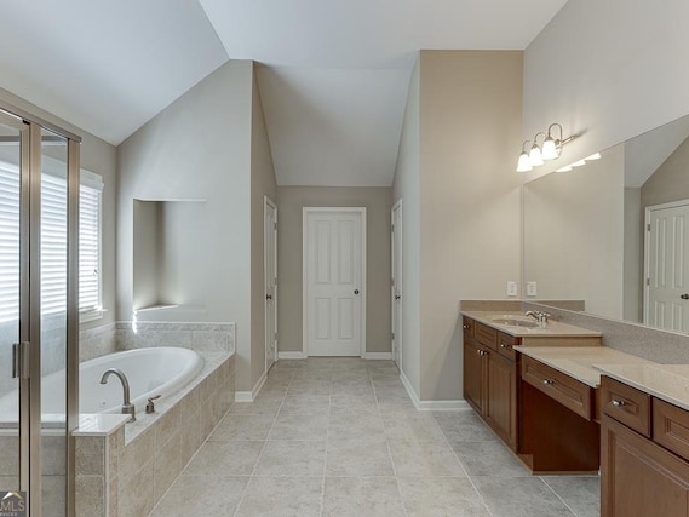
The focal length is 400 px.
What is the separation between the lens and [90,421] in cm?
186

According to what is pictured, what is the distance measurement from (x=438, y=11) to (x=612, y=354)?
8.81 ft

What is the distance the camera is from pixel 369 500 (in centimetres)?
221

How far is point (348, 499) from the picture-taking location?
2223mm

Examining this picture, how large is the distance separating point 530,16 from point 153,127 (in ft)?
11.2

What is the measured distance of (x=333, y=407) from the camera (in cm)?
360

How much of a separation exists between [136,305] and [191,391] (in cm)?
151

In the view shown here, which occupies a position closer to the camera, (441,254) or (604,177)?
(604,177)

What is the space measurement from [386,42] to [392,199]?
2.10 metres

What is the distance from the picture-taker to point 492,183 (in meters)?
3.61

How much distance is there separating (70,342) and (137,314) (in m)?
2.14

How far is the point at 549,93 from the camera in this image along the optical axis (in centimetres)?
321

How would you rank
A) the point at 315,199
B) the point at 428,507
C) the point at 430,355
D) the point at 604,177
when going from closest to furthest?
the point at 428,507, the point at 604,177, the point at 430,355, the point at 315,199

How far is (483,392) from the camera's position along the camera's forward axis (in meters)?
3.07

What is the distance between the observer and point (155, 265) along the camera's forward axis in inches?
160

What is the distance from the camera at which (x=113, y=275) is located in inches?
147

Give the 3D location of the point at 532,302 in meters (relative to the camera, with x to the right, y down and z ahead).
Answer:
(1.60, 0.37, 3.43)

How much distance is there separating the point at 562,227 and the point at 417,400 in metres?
1.91

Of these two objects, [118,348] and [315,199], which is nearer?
[118,348]

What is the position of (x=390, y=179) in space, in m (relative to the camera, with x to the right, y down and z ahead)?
(0.60, -1.04, 5.26)

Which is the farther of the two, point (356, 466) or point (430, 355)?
point (430, 355)

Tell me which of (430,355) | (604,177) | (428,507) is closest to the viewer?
(428,507)

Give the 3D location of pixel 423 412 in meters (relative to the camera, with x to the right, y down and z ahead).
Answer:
(0.69, 1.36, 3.52)
